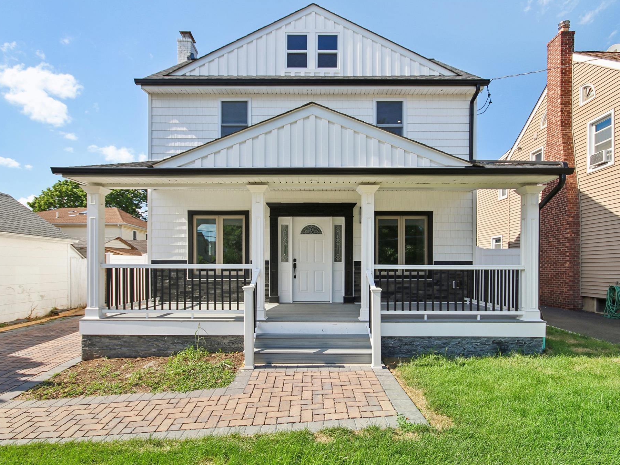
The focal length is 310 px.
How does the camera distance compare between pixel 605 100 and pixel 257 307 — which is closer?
pixel 257 307

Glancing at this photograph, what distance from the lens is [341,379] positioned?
471 cm

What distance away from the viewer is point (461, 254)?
7.86m

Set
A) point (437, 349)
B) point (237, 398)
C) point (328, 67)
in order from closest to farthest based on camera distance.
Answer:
point (237, 398)
point (437, 349)
point (328, 67)

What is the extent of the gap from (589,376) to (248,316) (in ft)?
17.6

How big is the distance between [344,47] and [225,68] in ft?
10.9

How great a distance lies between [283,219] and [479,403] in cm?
552

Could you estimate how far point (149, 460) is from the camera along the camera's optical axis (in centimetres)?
295

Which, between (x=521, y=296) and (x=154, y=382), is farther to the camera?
(x=521, y=296)

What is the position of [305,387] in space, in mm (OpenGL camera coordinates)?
(-65, -2185, -4451)

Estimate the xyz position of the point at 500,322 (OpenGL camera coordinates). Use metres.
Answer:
(3.50, -1.65, -5.72)

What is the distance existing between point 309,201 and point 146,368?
189 inches

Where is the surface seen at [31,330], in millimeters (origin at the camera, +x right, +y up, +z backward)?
(-7529, -2637, -8680)

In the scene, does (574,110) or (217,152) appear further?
(574,110)

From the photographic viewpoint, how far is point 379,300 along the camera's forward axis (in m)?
5.22

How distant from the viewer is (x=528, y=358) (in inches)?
215

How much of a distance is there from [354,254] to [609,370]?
4.97 meters

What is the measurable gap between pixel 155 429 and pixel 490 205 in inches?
629

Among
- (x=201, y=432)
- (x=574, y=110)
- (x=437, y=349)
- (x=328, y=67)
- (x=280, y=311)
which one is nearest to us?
(x=201, y=432)

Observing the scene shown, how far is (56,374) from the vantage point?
5.22 meters

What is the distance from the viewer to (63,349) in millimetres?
6715

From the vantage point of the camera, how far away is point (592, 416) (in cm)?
352

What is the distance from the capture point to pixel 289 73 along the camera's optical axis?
8.68 metres
